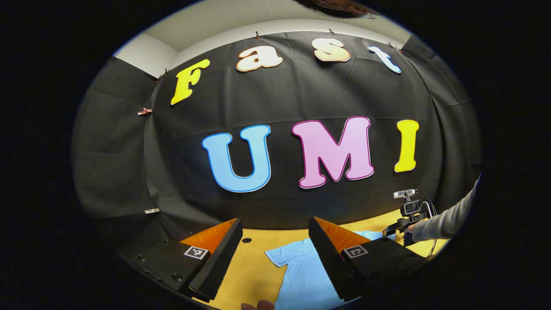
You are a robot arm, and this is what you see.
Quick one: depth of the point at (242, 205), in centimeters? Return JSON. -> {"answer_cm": 66.7}
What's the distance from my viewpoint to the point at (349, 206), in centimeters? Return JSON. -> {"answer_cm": 58.3}
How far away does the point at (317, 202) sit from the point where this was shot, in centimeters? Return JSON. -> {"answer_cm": 60.3}
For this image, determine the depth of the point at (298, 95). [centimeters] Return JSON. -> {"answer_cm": 53.8}
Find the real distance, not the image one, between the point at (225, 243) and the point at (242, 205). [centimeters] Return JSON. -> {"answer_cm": 62.7}
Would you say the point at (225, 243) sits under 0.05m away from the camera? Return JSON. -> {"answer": false}
